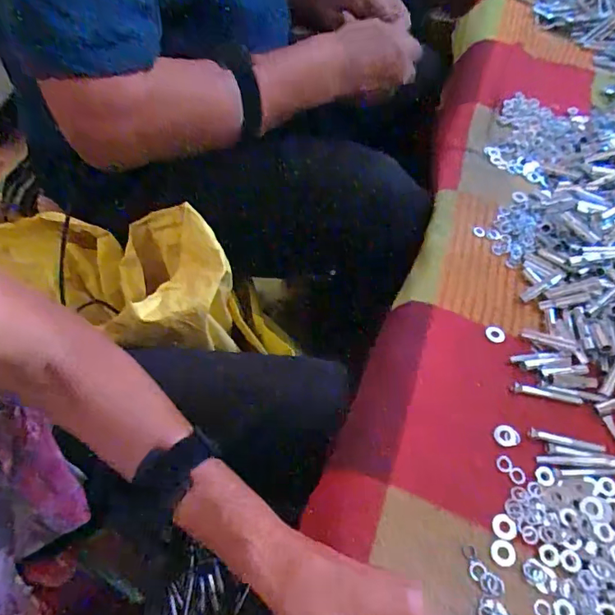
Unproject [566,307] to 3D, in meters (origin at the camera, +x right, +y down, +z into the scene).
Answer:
(0.239, 0.000, 0.462)

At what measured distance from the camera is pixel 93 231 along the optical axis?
616mm

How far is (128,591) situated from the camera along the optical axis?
21.64 inches

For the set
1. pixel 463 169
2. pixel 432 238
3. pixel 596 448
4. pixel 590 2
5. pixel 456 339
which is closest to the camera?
pixel 596 448

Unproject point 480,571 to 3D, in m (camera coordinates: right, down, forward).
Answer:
(0.118, 0.180, 0.341)

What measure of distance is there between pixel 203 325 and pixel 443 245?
0.840 ft

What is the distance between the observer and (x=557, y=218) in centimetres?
51.5

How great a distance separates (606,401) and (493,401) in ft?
0.307

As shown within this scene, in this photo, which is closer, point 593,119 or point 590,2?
point 593,119

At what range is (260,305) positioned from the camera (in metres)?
0.680

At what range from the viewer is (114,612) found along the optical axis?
547mm

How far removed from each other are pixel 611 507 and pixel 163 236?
506 mm

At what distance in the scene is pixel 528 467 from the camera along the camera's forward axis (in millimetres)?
382

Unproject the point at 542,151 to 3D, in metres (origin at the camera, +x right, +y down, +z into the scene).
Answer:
(0.282, -0.187, 0.600)

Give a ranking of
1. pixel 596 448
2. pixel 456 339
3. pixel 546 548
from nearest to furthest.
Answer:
pixel 546 548, pixel 596 448, pixel 456 339

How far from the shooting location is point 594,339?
441 millimetres

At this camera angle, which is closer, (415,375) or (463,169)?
(415,375)

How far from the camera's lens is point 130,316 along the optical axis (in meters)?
0.500

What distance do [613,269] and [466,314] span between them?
14.3 centimetres

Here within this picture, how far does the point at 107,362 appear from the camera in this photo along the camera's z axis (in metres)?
0.343

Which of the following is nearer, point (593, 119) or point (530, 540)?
point (530, 540)

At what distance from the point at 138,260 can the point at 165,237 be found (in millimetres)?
59

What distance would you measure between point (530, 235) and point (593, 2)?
0.502 meters
